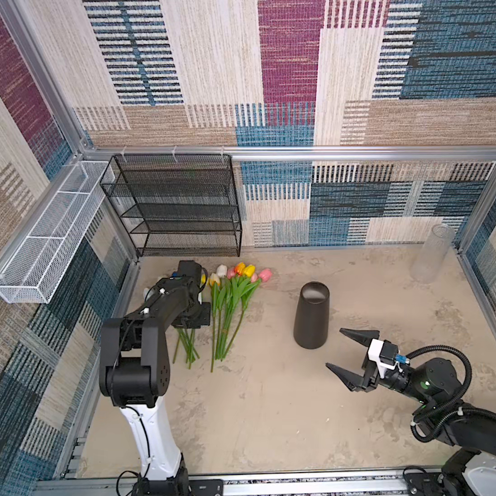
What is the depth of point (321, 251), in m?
1.273
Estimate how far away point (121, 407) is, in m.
0.551
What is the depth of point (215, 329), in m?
1.023
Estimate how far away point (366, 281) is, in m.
1.151
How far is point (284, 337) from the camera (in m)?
0.998
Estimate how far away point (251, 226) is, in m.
1.200
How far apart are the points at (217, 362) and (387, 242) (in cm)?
75.7
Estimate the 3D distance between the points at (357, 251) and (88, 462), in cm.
102.4
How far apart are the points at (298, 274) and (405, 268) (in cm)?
37.5
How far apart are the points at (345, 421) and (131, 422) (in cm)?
51.0
